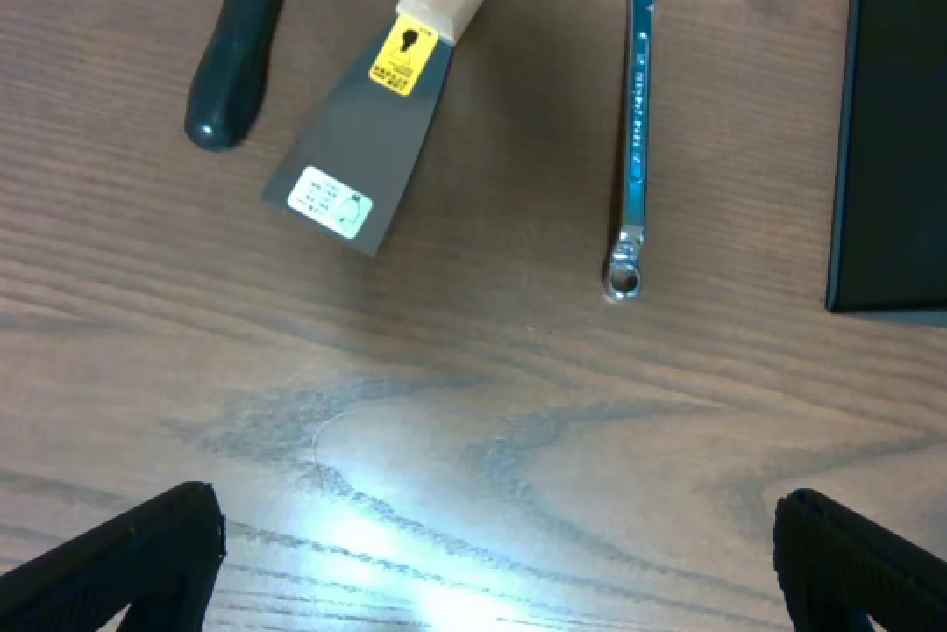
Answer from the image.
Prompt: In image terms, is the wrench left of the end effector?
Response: No

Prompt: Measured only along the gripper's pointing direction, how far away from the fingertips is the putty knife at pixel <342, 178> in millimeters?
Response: Close to 158 millimetres.

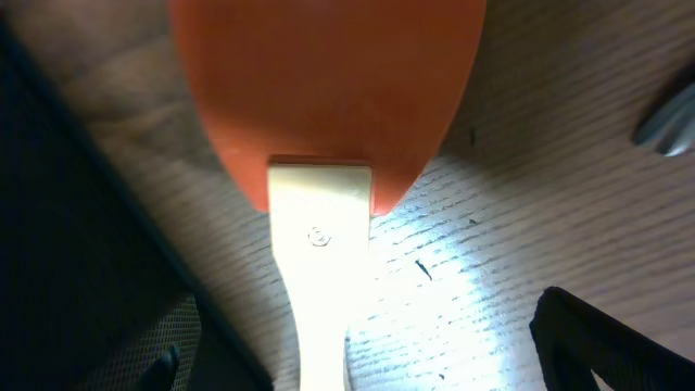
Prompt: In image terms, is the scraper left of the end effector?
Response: Yes

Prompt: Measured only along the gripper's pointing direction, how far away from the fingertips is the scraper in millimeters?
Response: Close to 28 millimetres.

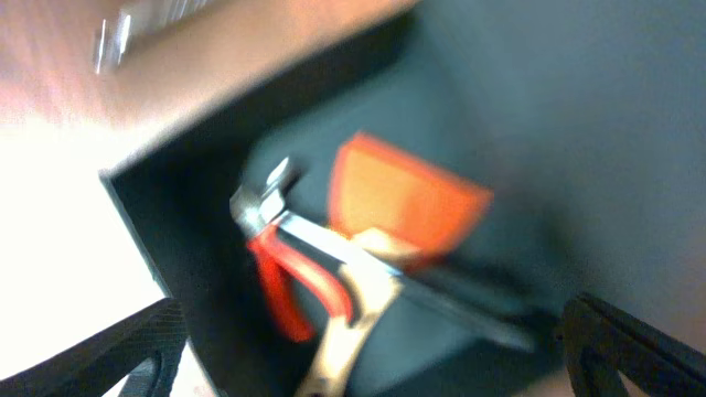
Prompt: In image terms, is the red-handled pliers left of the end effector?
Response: Yes

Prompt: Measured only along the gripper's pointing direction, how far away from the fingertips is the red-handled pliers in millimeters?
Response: Close to 122 millimetres.

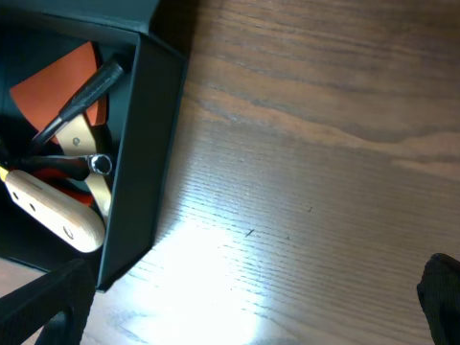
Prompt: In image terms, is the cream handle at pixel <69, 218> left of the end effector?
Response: Yes

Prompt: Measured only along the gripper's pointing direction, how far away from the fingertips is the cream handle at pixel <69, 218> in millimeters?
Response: Close to 110 millimetres.

